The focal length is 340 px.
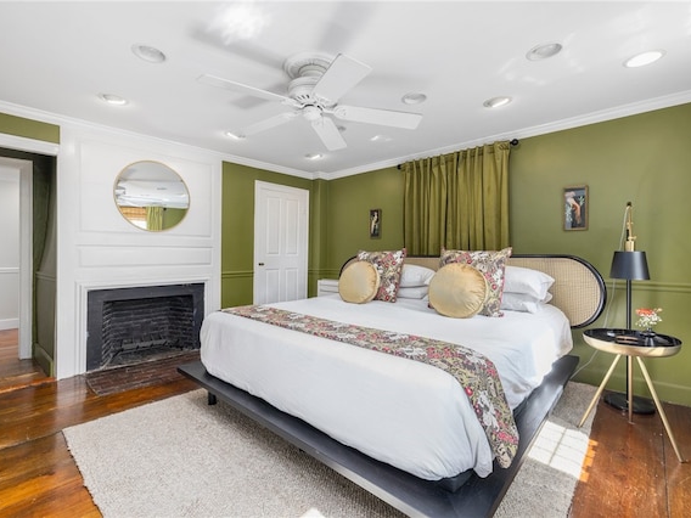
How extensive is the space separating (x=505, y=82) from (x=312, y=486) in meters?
2.83

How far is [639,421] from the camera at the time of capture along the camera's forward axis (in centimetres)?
247

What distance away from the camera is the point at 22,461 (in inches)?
74.8

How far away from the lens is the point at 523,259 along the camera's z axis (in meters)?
3.34

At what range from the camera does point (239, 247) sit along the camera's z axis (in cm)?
449

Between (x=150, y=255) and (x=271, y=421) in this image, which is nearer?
(x=271, y=421)

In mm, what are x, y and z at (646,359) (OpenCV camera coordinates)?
(2483, 831, 2910)

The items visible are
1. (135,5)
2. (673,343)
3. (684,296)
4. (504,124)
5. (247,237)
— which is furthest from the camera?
(247,237)

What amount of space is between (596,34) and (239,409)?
2979 mm

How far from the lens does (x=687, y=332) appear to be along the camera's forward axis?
275 centimetres

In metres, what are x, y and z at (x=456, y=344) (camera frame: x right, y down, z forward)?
(0.57, 0.45, 1.80)

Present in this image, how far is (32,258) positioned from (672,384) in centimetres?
608

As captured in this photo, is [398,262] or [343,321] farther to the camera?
[398,262]

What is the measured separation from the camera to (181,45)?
2.01 metres

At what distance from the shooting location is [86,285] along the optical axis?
325cm

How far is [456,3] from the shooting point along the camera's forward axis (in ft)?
5.51

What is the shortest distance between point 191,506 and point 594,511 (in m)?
1.84

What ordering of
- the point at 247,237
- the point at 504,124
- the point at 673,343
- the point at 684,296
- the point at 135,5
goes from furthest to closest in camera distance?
the point at 247,237, the point at 504,124, the point at 684,296, the point at 673,343, the point at 135,5

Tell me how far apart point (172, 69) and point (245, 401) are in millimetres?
2231

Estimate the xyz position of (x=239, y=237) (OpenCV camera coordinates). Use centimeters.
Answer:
(-141, -28, 449)

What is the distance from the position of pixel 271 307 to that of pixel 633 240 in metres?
2.84

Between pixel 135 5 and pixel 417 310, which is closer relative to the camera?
pixel 135 5

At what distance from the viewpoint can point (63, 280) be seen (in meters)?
3.13
